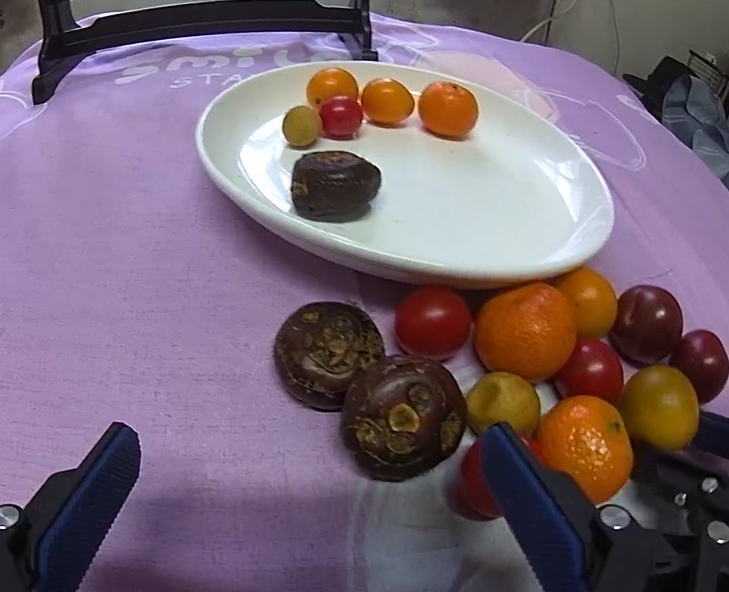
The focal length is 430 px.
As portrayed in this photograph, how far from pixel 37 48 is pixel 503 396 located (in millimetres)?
688

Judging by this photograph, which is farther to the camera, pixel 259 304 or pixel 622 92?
pixel 622 92

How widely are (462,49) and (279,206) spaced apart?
1.268 ft

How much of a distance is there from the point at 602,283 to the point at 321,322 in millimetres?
134

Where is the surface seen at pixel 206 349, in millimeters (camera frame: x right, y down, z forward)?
(-63, 22, 164)

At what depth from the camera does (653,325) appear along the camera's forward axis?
0.582 ft

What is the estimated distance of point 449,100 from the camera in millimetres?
281

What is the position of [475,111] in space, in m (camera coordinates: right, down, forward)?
(0.084, -0.134, 0.288)

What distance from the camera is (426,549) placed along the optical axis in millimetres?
127

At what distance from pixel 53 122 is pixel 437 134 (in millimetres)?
313

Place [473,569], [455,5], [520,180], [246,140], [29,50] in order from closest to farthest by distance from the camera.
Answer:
[473,569] < [246,140] < [520,180] < [29,50] < [455,5]

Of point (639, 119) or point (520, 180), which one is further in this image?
point (639, 119)

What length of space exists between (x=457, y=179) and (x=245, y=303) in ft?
0.523

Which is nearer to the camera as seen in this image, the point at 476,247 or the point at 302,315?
the point at 302,315

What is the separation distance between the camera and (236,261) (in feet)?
0.648

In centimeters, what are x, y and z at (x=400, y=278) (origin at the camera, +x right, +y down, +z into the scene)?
(1.5, -0.7, 17.5)

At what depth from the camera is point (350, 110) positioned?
26.5 cm

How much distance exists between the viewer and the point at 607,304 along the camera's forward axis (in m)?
0.181

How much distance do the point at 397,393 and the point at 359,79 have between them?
0.280 meters

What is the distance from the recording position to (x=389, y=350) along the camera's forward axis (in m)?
0.176

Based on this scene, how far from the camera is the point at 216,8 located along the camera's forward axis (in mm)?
368

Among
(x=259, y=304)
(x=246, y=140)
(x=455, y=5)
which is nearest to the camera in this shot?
(x=259, y=304)

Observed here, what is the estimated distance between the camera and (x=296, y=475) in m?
0.138
